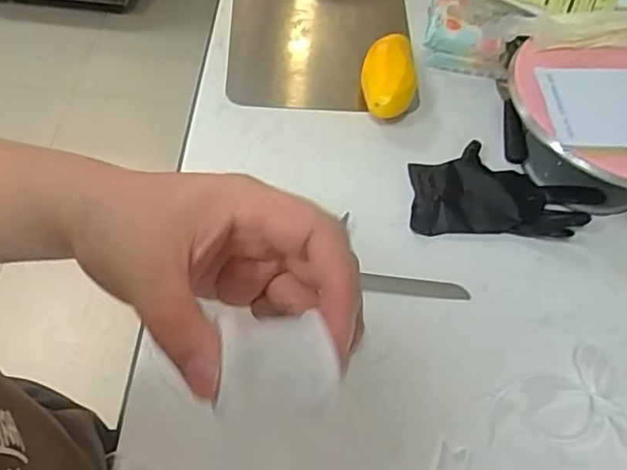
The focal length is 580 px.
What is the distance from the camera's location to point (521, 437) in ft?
2.08

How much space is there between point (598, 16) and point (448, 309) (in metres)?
0.43

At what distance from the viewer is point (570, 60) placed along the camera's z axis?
767 mm

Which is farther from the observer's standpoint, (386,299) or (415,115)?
(415,115)

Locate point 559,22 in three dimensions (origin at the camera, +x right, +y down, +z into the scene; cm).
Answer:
(31.0, -26.9, 76.7)

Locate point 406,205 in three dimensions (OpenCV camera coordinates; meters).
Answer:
(0.121, -0.039, 0.778)

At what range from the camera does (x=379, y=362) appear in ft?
2.20

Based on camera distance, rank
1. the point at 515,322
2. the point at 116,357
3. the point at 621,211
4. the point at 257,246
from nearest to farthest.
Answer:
the point at 257,246 → the point at 515,322 → the point at 621,211 → the point at 116,357

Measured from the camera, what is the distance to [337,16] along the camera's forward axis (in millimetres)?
1004

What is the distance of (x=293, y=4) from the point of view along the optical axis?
1.02 m

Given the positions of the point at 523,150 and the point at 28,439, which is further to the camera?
the point at 523,150

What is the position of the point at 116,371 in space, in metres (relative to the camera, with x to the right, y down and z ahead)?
(-0.532, 0.370, 1.504)

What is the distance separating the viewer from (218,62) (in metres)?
0.95

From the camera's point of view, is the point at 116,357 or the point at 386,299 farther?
the point at 116,357

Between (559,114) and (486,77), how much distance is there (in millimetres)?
264

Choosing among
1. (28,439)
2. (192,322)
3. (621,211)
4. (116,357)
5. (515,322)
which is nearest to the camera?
(192,322)

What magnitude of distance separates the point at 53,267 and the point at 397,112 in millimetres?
1120

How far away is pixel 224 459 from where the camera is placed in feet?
1.92

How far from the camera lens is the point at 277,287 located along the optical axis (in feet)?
0.85

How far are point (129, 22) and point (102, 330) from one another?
1463 millimetres

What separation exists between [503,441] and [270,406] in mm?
503

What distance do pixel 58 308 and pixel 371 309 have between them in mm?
1151

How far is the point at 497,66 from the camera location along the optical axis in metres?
0.92
